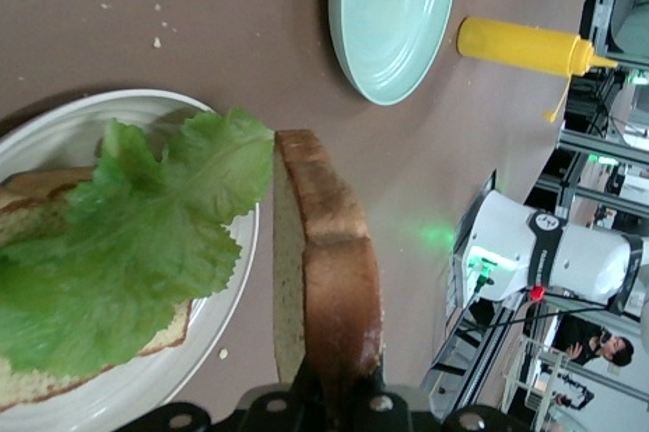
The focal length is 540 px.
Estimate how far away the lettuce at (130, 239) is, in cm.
25.8
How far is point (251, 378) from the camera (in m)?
0.46
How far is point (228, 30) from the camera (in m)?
0.34
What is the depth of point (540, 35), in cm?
64.1
